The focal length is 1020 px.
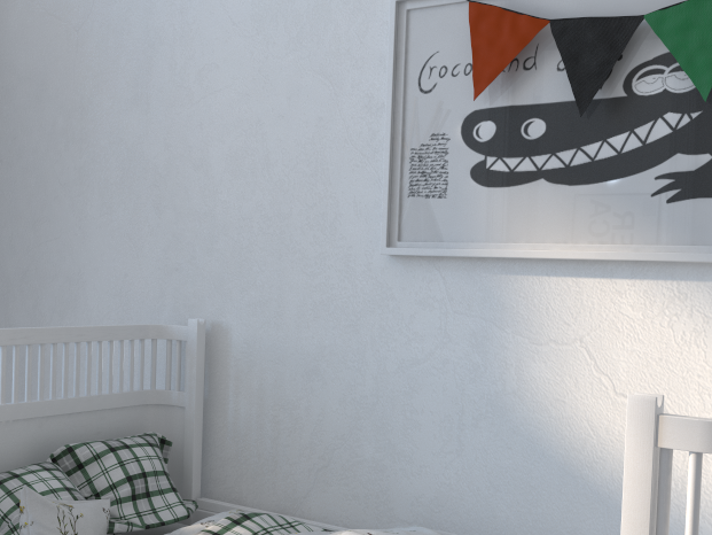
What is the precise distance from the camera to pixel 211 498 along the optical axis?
221 cm

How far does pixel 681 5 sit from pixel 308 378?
97cm

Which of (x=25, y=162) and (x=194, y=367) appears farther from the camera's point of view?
(x=25, y=162)

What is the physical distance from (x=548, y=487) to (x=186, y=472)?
0.81 m

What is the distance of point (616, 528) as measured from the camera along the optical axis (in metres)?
1.72

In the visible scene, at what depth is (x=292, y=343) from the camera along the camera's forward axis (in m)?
2.09

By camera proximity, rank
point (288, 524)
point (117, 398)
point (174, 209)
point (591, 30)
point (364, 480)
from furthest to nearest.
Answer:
point (174, 209)
point (117, 398)
point (364, 480)
point (288, 524)
point (591, 30)

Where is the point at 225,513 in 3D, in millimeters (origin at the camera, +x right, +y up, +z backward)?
(-242, -456, -1857)

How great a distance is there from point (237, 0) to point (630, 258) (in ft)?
3.37

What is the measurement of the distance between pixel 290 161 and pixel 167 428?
0.65 meters

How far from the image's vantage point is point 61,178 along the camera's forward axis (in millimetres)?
2491

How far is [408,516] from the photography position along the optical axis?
1.94 metres

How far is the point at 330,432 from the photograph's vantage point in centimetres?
204

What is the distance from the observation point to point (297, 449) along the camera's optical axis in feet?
6.84

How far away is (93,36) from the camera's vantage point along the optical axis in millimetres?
2439

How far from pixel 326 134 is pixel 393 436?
617 millimetres

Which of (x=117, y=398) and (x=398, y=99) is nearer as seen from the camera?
(x=398, y=99)

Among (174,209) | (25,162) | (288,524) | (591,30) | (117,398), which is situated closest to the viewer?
(591,30)

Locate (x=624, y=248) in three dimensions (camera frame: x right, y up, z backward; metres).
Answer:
(0.44, 0.03, -1.71)

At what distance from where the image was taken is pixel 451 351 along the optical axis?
190 cm

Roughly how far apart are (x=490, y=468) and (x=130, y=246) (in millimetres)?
1014

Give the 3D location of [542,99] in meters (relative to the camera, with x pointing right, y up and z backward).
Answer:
(0.32, 0.29, -1.79)

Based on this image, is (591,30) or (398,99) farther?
(398,99)
